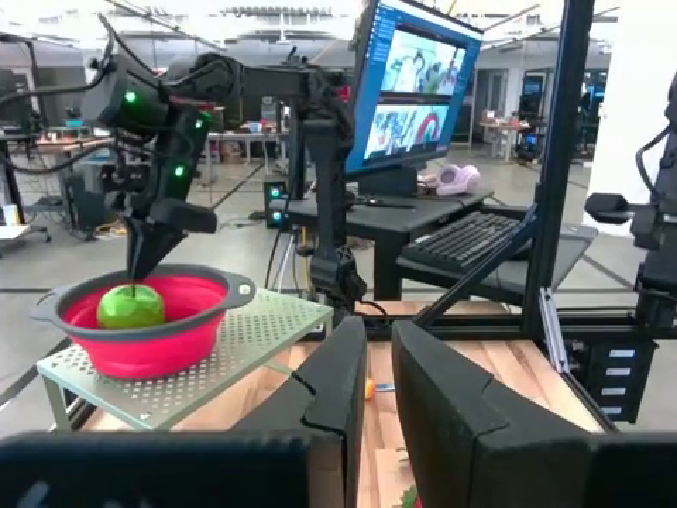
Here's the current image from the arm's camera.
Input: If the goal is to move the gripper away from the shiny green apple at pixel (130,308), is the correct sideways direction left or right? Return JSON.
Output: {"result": "right"}
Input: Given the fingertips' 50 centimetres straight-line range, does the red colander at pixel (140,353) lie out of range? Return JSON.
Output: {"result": false}
